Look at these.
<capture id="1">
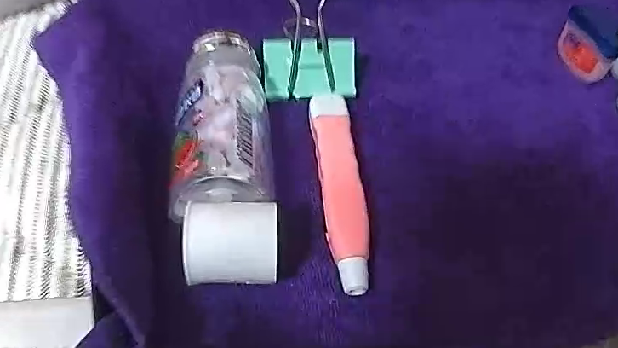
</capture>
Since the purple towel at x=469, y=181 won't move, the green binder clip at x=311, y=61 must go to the right in the image to meet it.
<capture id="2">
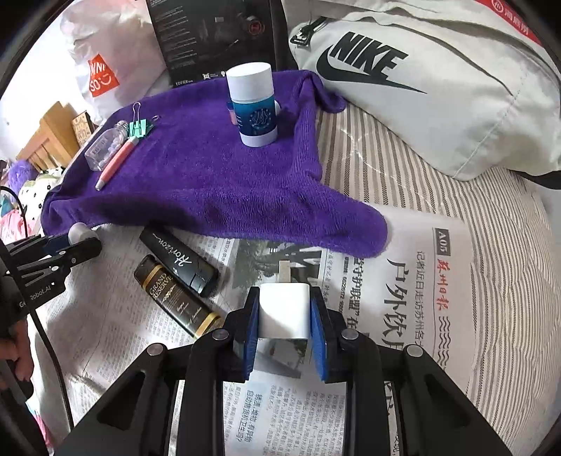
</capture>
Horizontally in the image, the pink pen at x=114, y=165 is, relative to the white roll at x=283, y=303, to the left.
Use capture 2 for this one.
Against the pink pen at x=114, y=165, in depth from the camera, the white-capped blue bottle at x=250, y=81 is closer.
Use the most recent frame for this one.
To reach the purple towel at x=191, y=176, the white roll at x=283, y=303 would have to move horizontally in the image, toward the left.
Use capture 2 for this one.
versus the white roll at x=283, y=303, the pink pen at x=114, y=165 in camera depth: farther
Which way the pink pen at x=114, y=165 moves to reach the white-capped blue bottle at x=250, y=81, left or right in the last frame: right.
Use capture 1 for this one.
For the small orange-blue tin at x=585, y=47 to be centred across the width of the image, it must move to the left.
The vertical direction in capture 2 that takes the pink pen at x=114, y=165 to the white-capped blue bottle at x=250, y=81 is up.
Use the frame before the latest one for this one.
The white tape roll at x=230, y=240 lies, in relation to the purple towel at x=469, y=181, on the left side of it in the image.
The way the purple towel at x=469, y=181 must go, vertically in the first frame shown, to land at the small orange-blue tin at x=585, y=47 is up.
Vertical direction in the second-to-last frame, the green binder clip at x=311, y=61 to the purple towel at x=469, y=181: down.
